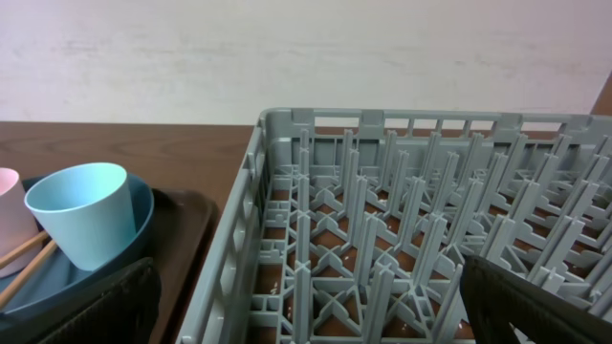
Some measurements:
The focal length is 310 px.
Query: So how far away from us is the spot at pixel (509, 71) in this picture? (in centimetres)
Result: 55.3
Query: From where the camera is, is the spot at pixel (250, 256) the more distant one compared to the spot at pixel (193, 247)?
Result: no
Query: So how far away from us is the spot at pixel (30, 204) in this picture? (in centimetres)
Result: 24.6
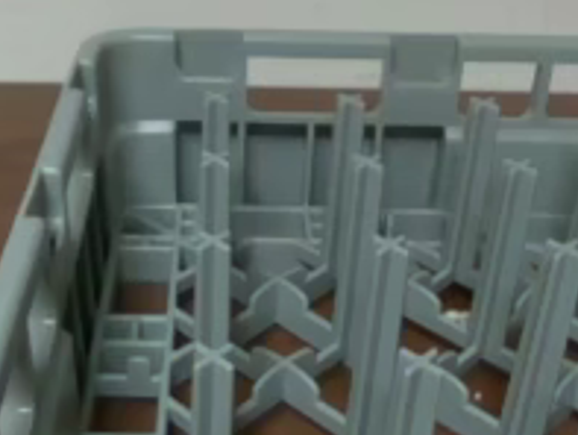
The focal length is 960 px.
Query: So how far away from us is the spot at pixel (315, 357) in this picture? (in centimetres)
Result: 36.6
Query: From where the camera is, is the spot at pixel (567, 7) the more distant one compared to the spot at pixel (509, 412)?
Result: yes
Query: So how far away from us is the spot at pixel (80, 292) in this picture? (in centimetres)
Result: 33.6
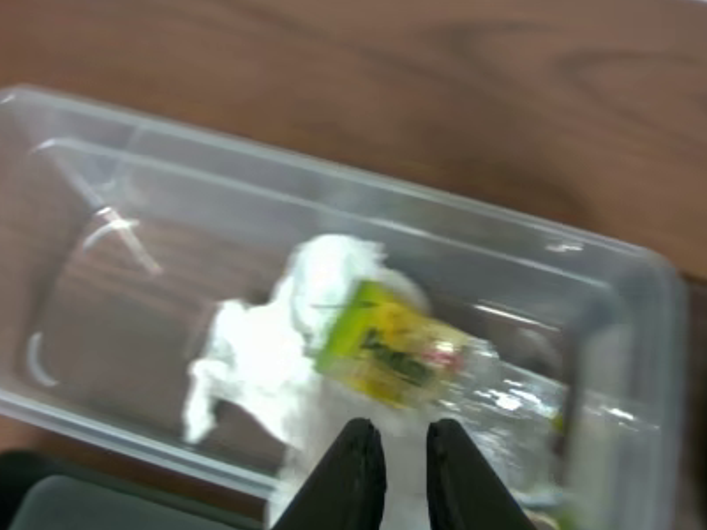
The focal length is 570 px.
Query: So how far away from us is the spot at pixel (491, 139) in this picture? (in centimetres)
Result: 36.8
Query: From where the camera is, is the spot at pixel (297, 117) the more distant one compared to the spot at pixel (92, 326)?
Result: yes
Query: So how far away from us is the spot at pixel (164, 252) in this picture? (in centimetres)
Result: 34.2
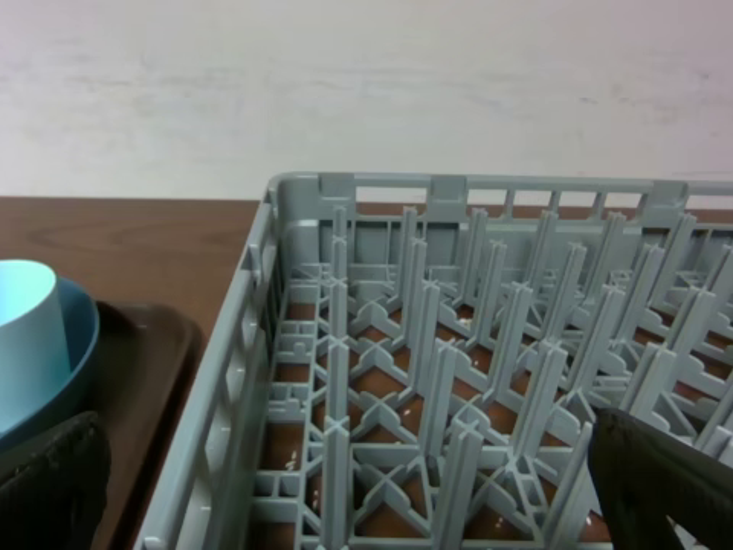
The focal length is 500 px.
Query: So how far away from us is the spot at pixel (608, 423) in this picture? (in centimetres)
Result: 9.3
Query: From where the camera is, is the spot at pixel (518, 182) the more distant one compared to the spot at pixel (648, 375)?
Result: yes
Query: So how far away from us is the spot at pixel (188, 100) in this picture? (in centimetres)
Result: 54.5
